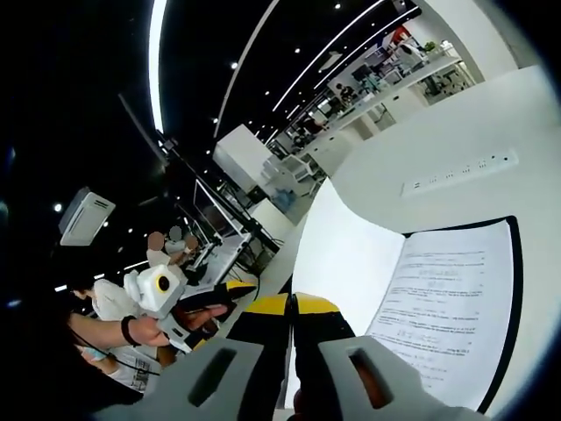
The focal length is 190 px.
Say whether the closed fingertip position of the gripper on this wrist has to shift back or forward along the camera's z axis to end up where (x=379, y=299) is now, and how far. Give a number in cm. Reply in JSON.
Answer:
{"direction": "forward", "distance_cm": 8.1}

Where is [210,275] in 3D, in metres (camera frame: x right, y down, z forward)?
(-0.275, 0.219, 0.597)

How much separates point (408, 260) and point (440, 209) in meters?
0.12

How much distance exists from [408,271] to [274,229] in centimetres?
188.3

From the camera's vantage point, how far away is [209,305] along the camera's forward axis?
0.25 meters

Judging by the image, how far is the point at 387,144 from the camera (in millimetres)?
645

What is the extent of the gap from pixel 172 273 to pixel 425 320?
0.34 meters

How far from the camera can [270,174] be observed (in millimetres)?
4101

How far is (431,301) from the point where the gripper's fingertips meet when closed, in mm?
171

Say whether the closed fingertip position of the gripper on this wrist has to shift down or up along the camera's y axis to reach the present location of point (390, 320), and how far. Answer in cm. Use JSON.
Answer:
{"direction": "down", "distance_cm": 7.0}

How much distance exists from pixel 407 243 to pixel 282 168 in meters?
3.53

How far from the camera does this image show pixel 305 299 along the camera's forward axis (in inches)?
3.98

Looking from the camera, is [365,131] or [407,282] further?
[365,131]

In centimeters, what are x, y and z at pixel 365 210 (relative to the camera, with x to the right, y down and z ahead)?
(19.7, -1.2, 44.4)

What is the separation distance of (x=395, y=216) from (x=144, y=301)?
1.537 feet

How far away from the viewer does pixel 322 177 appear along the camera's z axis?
3357mm

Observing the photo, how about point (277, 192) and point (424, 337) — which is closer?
point (424, 337)

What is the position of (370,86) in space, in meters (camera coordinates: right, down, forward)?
(2.347, -3.642, 3.949)

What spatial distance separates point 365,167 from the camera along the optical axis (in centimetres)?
63.8

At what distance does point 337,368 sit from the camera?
0.04 meters

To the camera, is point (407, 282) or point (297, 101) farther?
point (297, 101)

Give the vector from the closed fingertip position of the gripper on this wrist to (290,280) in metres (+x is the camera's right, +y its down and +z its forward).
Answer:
(0.003, 0.109, 0.336)

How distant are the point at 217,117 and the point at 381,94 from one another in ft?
11.02

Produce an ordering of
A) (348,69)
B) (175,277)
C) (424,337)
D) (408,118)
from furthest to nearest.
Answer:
(348,69) → (408,118) → (175,277) → (424,337)

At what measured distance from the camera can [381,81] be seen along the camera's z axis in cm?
215.2

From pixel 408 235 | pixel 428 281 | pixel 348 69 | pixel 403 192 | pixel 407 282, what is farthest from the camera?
pixel 348 69

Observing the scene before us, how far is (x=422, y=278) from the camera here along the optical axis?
0.600ft
